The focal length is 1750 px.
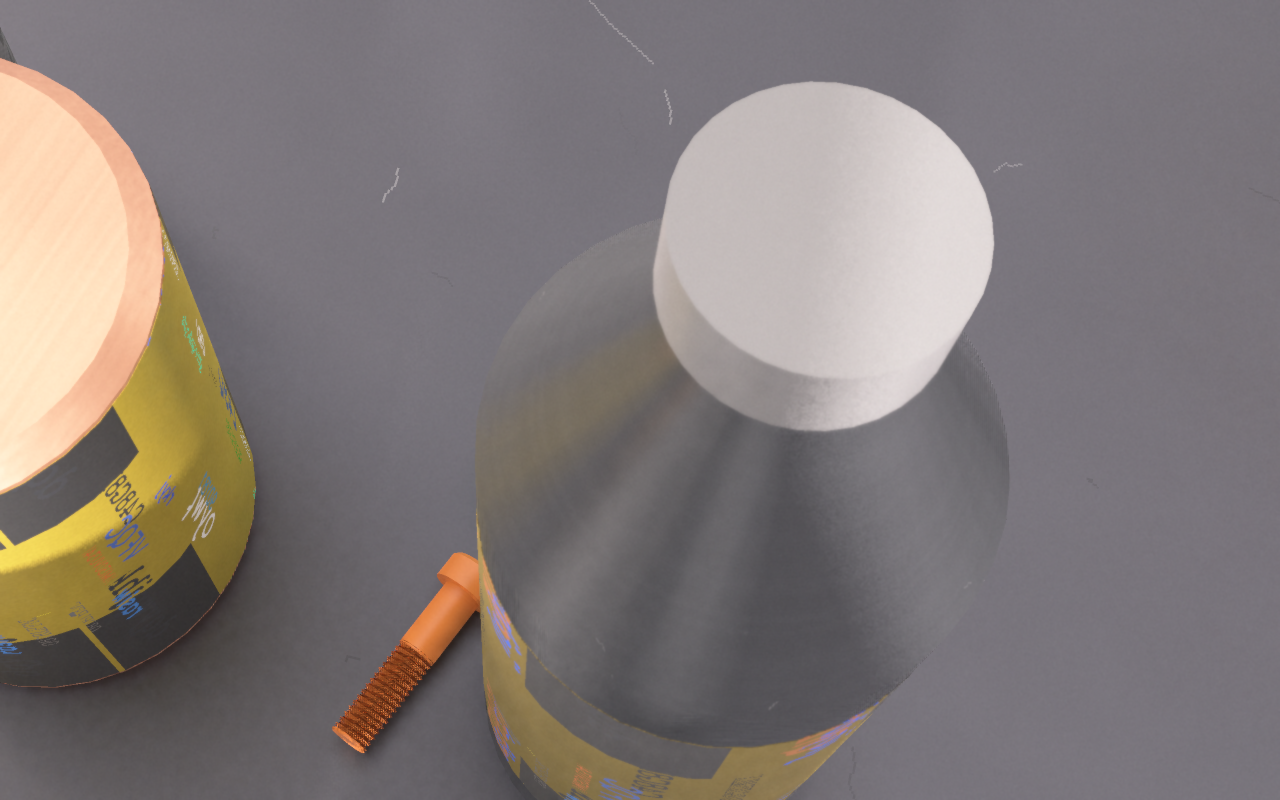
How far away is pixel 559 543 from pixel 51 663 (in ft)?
0.500

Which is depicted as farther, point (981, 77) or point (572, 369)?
point (981, 77)

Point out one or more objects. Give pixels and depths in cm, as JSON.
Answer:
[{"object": "bottle", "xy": [739, 467], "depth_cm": 17.6}]

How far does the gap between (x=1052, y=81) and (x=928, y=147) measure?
25.0cm

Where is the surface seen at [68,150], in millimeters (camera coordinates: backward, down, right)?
(-251, -36, -82)

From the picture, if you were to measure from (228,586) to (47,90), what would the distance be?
0.389 ft

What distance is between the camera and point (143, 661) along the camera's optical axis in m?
0.331

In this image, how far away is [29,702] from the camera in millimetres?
331

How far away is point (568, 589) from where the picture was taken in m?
0.199

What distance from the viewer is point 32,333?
241mm

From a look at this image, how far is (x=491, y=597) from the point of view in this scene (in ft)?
0.763

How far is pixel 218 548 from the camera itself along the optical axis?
0.321 meters

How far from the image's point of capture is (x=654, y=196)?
380mm

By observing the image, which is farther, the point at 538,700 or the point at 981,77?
the point at 981,77

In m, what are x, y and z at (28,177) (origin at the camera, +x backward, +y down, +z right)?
(-0.249, -0.032, -0.087)

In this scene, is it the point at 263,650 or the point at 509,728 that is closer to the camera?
the point at 509,728

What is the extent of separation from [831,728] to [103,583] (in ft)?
0.423

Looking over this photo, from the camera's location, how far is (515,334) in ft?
0.699
